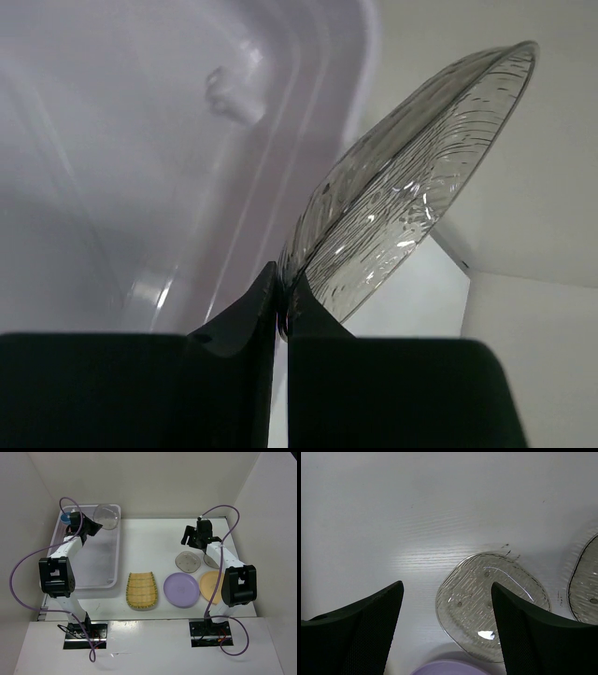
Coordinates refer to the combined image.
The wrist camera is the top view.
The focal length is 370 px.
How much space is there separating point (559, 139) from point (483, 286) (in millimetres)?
585

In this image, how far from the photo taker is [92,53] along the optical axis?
24.2 centimetres

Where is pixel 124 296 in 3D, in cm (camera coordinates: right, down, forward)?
(-12.8, 5.1, 26.7)

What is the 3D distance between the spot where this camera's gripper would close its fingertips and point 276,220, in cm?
13.3

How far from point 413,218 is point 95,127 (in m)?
0.215

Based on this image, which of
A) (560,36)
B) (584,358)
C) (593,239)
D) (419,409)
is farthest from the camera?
(584,358)

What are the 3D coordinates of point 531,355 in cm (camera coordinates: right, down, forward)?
(50.1, 27.5, 78.1)

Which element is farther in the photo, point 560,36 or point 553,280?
point 553,280

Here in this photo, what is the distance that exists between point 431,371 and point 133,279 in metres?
0.276

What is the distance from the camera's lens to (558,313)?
2.557 ft

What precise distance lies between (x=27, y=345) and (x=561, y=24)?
366mm

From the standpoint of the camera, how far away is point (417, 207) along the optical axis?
20.0 cm

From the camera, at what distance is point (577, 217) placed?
519 mm

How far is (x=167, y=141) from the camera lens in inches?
11.23

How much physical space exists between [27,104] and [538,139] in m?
0.462

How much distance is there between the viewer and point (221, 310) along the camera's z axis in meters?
0.275

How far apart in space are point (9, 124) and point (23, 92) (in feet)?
0.069

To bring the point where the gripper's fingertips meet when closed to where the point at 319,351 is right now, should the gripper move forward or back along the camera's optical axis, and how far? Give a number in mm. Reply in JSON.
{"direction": "back", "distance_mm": 117}

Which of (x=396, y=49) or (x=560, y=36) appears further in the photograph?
(x=396, y=49)

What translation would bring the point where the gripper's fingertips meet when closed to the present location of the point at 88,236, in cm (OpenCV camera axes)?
(-13.6, -1.0, 9.8)

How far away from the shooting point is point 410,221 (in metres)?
0.204

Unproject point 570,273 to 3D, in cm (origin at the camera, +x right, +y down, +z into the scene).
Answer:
(54.3, 9.3, 72.6)

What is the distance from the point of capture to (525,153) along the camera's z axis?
0.427 m

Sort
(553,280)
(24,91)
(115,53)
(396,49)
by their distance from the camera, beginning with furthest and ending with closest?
(553,280) → (396,49) → (115,53) → (24,91)

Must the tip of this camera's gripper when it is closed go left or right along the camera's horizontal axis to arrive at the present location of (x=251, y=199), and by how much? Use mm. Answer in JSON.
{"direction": "left", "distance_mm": 33}

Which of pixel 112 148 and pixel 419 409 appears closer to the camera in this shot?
pixel 419 409

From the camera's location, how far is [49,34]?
22.4 centimetres
